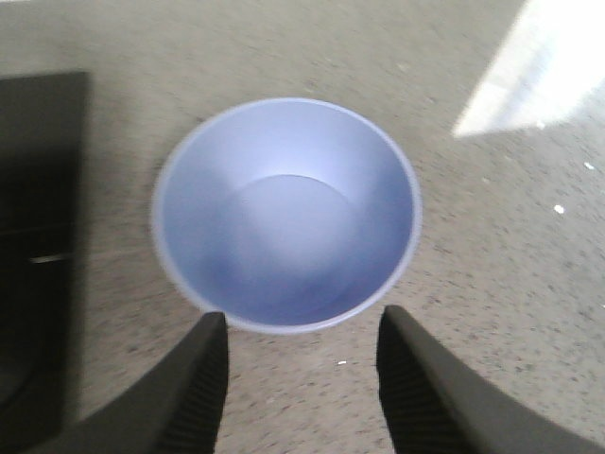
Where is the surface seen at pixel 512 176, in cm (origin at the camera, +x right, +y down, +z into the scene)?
(16.2, -3.2, 36.5)

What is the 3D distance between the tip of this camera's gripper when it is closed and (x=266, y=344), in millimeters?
187

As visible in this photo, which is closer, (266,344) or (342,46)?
(266,344)

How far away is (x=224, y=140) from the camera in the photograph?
0.301 m

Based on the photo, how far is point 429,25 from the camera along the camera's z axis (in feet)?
1.465

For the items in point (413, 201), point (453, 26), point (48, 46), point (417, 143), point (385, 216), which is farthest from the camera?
point (453, 26)

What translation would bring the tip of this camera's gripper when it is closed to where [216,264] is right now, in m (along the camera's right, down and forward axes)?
(-0.058, -0.002, 0.176)

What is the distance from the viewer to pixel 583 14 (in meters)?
0.464

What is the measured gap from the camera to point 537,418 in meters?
0.068

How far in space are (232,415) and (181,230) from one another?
114mm

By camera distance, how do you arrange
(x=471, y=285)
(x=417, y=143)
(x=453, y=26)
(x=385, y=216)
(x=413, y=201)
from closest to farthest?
1. (x=413, y=201)
2. (x=385, y=216)
3. (x=471, y=285)
4. (x=417, y=143)
5. (x=453, y=26)

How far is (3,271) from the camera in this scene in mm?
308

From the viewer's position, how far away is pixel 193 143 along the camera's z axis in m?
0.281

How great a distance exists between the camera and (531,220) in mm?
346

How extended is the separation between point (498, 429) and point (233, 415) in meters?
0.240

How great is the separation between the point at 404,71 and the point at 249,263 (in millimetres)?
232

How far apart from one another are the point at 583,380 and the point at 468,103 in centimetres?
23.0

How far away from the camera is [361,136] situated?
29.7cm

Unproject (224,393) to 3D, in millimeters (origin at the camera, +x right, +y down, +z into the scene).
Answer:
(-19, 40, 106)

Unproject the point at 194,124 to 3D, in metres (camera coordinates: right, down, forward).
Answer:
(-0.091, -0.075, 0.378)

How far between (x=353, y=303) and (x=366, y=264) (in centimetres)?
4.1

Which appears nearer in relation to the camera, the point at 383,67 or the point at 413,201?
the point at 413,201

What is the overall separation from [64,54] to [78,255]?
20.1cm

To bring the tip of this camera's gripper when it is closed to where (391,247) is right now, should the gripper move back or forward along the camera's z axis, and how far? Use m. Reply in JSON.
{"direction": "forward", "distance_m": 0.153}

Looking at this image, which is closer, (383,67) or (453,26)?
(383,67)

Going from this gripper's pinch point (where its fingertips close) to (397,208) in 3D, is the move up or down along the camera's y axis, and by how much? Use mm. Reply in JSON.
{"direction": "up", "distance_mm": 37}

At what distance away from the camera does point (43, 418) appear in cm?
26.8
